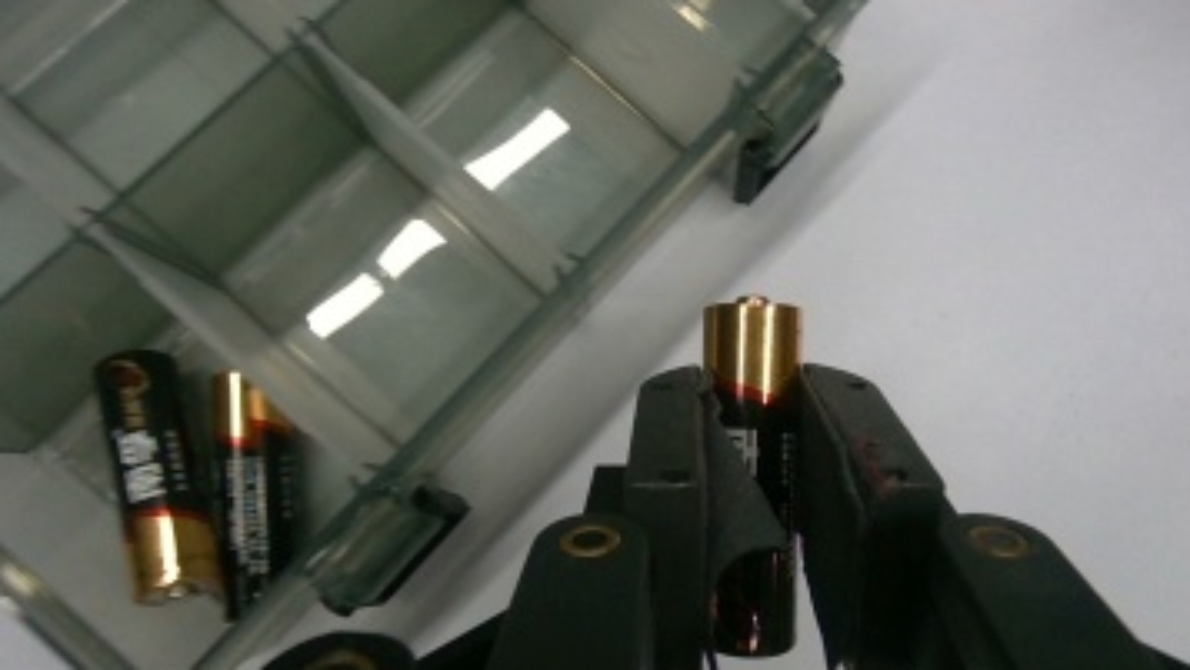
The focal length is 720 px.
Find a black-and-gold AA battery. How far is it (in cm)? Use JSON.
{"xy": [171, 551], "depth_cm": 13.0}
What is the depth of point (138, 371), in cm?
13.9
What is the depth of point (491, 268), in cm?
16.3
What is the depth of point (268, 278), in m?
0.157
